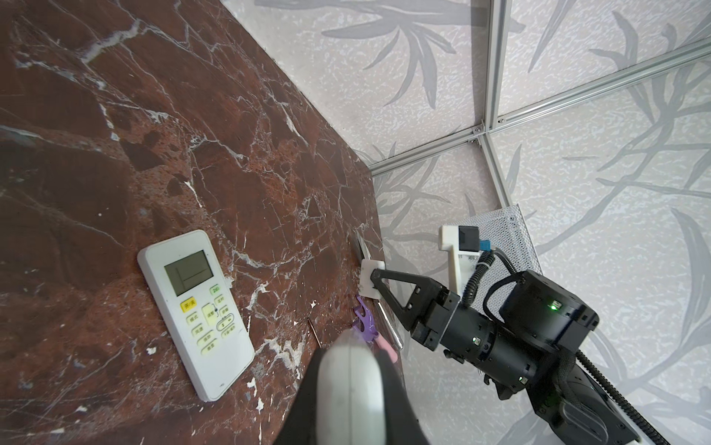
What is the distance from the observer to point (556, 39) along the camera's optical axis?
0.54 m

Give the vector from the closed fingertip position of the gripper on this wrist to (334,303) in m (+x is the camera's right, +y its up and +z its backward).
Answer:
(-0.033, -0.085, -0.351)

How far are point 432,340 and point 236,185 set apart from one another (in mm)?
282

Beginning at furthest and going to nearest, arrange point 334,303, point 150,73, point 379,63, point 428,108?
point 428,108
point 379,63
point 334,303
point 150,73

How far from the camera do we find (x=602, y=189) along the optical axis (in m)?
0.63

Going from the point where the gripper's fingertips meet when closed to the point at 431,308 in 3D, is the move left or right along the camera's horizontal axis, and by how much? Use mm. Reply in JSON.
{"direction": "right", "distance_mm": 89}

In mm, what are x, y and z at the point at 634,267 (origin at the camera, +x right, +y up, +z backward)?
(649, -99, -574)

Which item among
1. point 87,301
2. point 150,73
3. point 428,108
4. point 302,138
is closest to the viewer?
point 87,301

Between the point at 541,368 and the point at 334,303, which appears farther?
the point at 334,303

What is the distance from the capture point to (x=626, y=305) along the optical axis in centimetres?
56.7

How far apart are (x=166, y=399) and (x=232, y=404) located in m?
0.06

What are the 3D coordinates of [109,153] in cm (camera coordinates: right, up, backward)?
(-19.0, 5.0, -19.3)

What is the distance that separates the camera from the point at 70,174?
0.561 feet

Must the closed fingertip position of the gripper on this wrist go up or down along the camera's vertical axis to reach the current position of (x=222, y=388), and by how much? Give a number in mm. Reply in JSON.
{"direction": "down", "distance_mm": 83}

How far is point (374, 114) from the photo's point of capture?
2.187 ft

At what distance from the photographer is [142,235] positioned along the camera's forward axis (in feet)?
0.66

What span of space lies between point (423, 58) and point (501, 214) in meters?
0.41

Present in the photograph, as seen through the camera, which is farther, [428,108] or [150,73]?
[428,108]

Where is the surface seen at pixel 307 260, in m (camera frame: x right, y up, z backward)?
(-0.074, -0.057, -0.396)

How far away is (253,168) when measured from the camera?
0.34m

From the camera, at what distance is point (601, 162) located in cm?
63.9

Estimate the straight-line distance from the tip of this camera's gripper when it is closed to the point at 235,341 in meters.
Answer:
0.19

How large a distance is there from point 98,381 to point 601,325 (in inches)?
33.78

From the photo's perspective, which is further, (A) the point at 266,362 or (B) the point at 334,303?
(B) the point at 334,303

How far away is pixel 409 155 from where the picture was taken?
83.9 cm

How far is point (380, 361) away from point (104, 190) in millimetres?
229

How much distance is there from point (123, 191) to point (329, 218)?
1.082 feet
